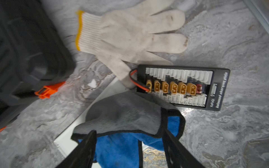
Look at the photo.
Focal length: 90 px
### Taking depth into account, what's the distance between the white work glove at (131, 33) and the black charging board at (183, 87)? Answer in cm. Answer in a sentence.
The white work glove at (131, 33) and the black charging board at (183, 87) sit about 13.4 cm from each other.

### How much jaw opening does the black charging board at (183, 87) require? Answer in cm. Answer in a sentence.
The physical width of the black charging board at (183, 87) comes out to 6.6 cm.

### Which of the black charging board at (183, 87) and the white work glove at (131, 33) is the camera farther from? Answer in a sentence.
In this photo, of the black charging board at (183, 87) and the white work glove at (131, 33), the more distant one is the white work glove.

